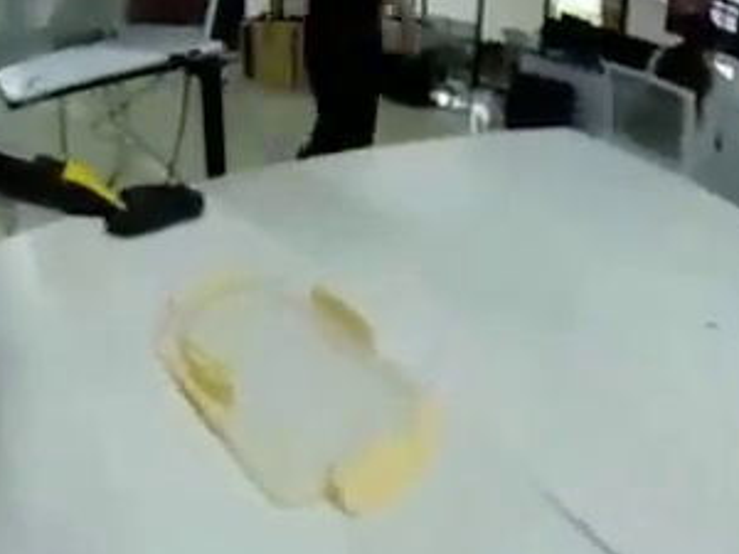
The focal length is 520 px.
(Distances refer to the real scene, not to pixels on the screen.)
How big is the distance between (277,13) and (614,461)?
548.4cm

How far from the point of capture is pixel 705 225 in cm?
69.2

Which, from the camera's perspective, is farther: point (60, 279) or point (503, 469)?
point (60, 279)

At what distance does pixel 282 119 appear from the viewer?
3815mm

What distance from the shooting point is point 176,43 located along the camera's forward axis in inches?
23.94

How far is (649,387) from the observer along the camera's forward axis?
33.2cm

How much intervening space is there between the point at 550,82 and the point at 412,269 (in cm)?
416.4

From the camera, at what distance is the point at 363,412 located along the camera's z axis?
0.284 meters

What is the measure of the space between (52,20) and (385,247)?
512.6 centimetres

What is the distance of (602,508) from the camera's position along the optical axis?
0.788 feet

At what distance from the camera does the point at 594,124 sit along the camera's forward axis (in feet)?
11.823

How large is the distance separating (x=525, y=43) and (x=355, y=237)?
4.811m

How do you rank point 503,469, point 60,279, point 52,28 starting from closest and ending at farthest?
point 503,469 → point 60,279 → point 52,28

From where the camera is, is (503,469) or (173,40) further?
(173,40)

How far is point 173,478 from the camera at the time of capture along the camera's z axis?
230 millimetres

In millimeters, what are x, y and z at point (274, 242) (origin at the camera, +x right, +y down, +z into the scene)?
(-83, -31, 457)

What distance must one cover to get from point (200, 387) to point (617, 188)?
71.3 centimetres

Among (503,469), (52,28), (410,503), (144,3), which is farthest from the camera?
(52,28)

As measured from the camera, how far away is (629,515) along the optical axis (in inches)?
9.32

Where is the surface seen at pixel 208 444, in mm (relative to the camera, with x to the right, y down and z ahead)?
(-83, 87, 252)

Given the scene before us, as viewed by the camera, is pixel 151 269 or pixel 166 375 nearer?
pixel 166 375

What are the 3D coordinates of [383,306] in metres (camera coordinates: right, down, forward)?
(0.010, 0.022, 0.384)

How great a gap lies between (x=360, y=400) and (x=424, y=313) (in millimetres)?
106
